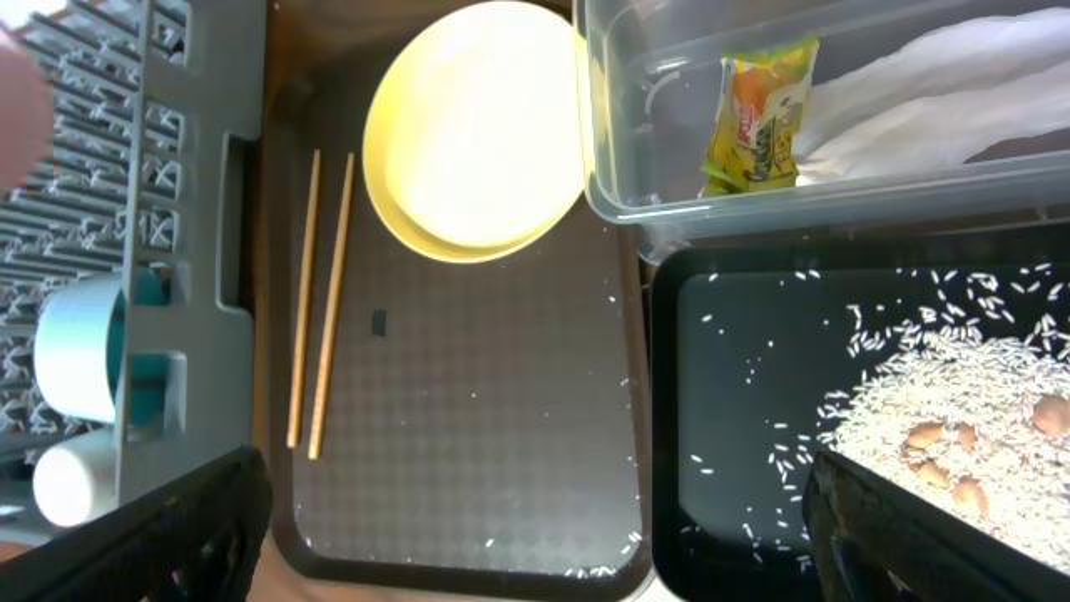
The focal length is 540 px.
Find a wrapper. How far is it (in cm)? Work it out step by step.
Position in the image: (761, 109)
Endpoints: (717, 110), (799, 124)
Span in pixels = sqrt((799 - 717)^2 + (124 - 110)^2) = 83 px
True span: about 4.2 cm
Depth = focal length * true span / span in pixels = 540 * 4.2 / 83 = 27.3 cm
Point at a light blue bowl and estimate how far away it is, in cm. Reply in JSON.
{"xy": [76, 341], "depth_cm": 35.5}
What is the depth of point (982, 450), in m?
0.27
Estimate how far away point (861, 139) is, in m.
0.29
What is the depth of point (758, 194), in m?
0.23
